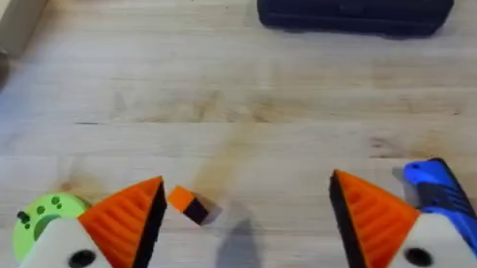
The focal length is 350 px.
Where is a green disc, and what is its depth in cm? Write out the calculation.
Position in the image: (55, 205)
Opposite edges: (14, 241), (72, 195)
Apparent size = sqrt((72 - 14)**2 + (241 - 195)**2) = 74 px
Real size ~ 8.0 cm
Depth = focal length * real size / apparent size = 350 * 8.0 / 74 = 37.8 cm
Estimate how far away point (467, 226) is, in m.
0.346
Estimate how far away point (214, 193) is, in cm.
41.4
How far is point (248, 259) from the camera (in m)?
0.389
